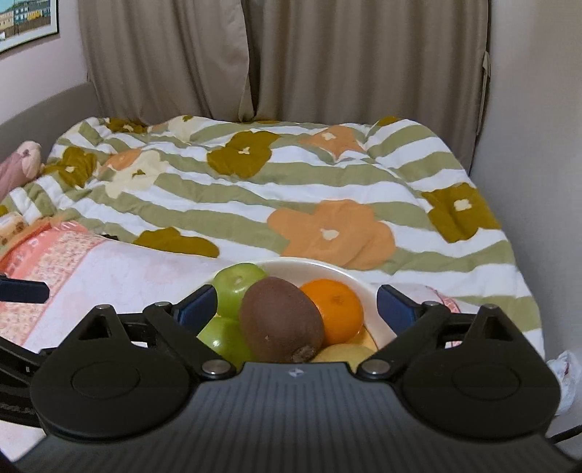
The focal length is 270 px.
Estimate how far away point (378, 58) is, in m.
0.954
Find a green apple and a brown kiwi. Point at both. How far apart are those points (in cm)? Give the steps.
Green apple: pixel (231, 283), depth: about 20.2 cm
Brown kiwi: pixel (282, 324), depth: about 14.7 cm
Difference across the image: about 4.3 cm
Depth difference = 20.2 - 14.7 = 5.5 cm
Distance = sqrt(difference across the image^2 + depth difference^2) = sqrt(4.3^2 + 5.5^2) = 7.0 cm
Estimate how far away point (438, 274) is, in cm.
46.2
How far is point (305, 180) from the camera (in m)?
0.713
